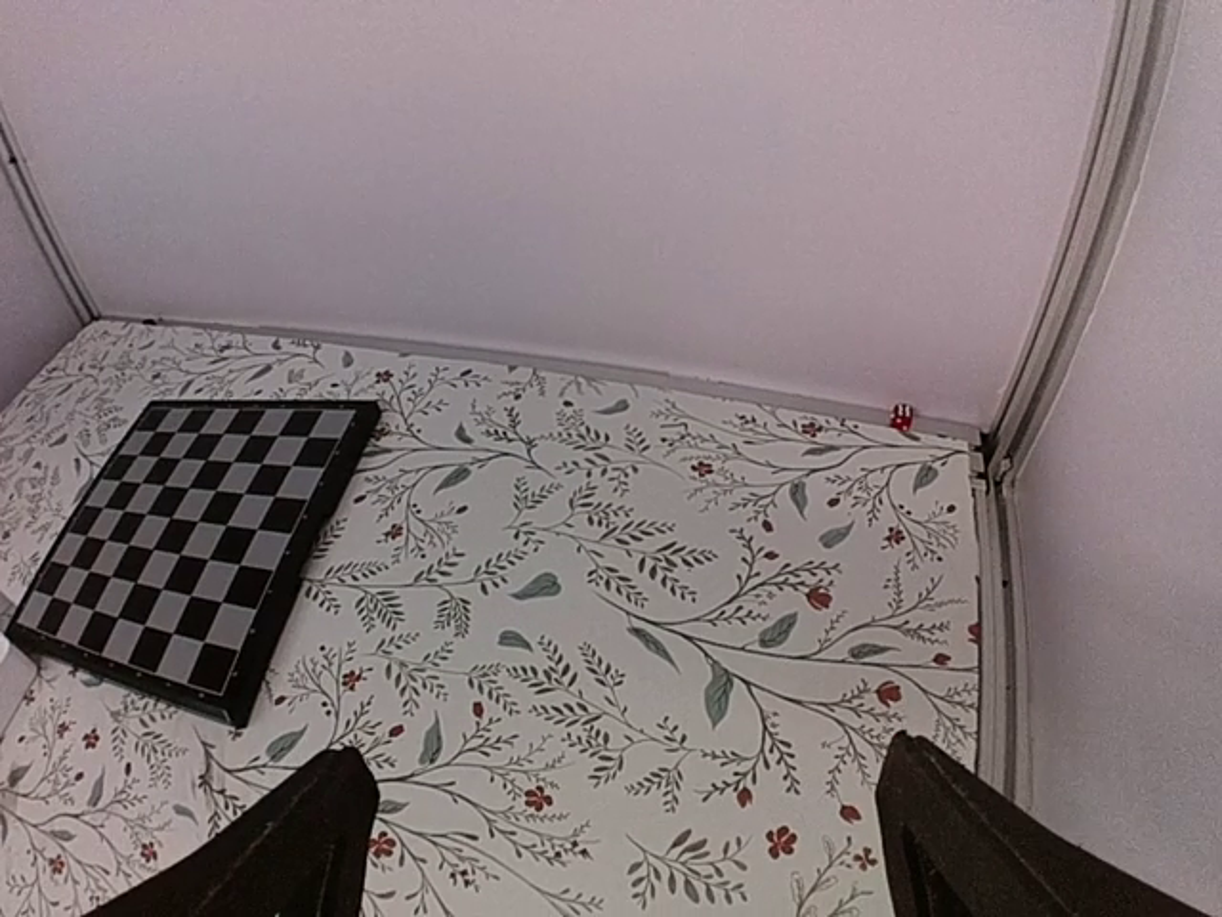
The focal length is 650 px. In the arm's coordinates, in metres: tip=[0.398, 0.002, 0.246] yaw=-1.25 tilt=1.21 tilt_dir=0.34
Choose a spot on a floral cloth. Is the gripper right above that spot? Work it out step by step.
Floral cloth: pixel (621, 631)
Spot straight below the gripper: (652, 905)
Gap right in the image ≈ -0.012 m
Gap up in the image ≈ 0.159 m
Image right, in the arm's axes = (cos(yaw), sin(yaw)) = (cos(-1.25), sin(-1.25)) = (0.315, -0.949)
Image up, in the arm's axes = (-sin(yaw), cos(yaw)) = (0.949, 0.315)
Move = gap right × image right + gap up × image up = -0.012 × (0.315, -0.949) + 0.159 × (0.949, 0.315) = (0.147, 0.061) m
New position = tip + move = (0.398, 0.002) + (0.147, 0.061) = (0.545, 0.063) m
Length of the move = √(0.147² + 0.061²) = 0.159 m
Lined up (within 0.02 m)? 0.159 ≥ 0.02, so no
